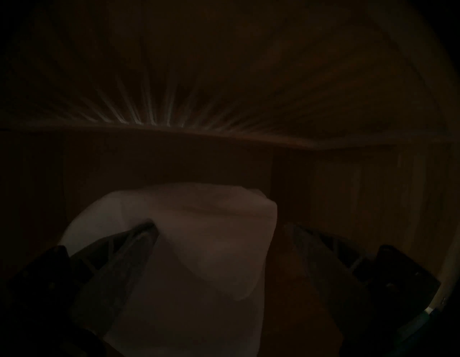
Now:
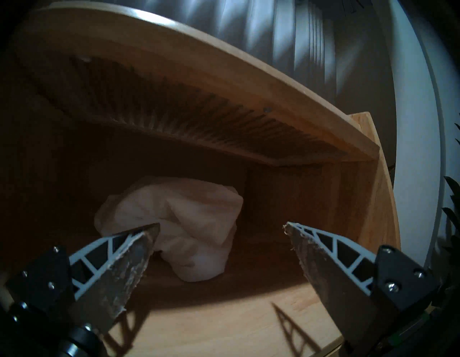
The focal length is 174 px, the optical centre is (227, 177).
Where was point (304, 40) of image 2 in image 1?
out of view
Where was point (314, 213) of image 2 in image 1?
[384, 220]
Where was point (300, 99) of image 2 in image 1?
moved
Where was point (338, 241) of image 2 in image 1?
on the gripper
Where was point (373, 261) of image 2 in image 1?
on the gripper
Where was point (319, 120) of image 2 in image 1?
moved
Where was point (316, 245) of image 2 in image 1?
on the gripper
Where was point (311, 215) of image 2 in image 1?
[379, 224]
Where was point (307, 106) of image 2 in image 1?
moved
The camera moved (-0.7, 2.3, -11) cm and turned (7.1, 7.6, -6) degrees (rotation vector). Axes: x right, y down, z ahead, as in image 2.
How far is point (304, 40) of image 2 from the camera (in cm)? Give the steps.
Same point in image 1: out of view, so can't triangulate
Estimated depth ≈ 132.0 cm
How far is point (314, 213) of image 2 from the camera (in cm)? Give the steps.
Same point in image 1: (384, 220)
Lens distortion: too large to triangulate
Estimated depth ≈ 28.1 cm
